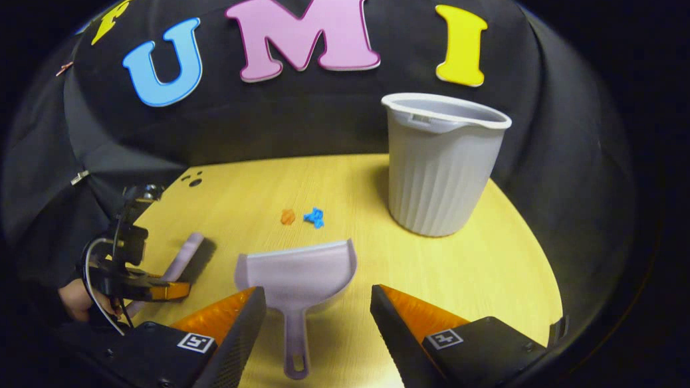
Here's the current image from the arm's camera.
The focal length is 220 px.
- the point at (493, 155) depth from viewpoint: 0.25 m
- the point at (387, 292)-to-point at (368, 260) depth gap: 0.23 m
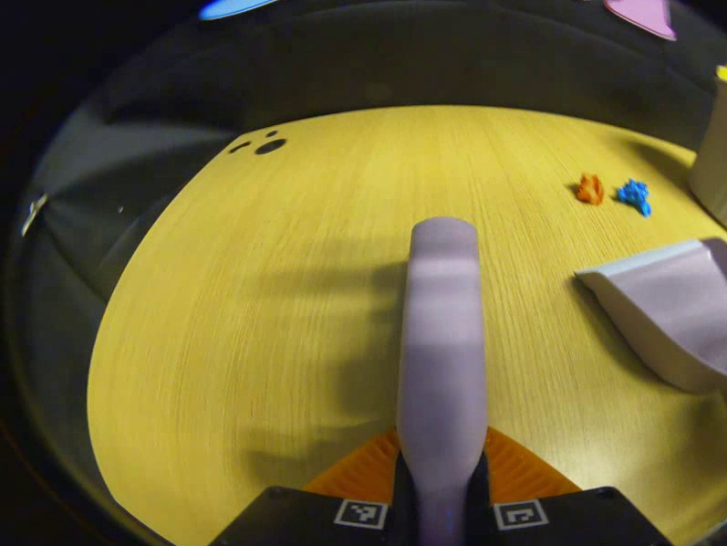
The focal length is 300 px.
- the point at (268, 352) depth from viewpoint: 0.19 m
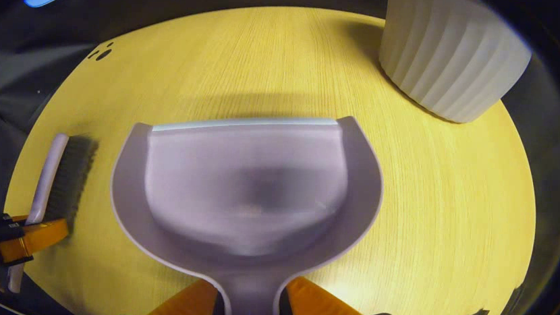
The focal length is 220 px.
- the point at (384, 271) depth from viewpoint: 0.15 m
